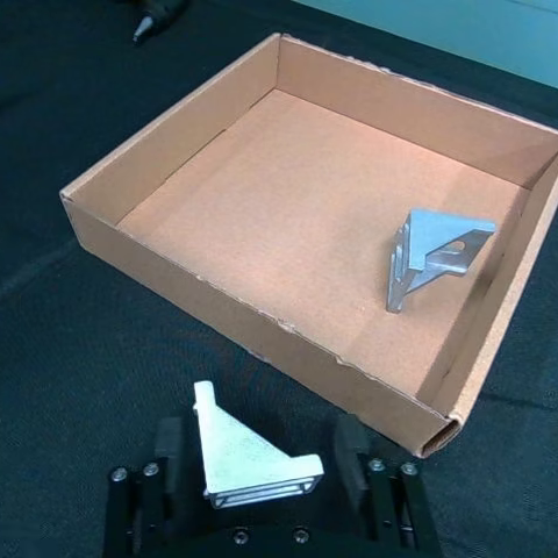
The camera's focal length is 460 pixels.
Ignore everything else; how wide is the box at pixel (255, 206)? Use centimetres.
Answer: roughly 20.0 centimetres
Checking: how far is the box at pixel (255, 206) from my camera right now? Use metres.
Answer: roughly 0.272 metres
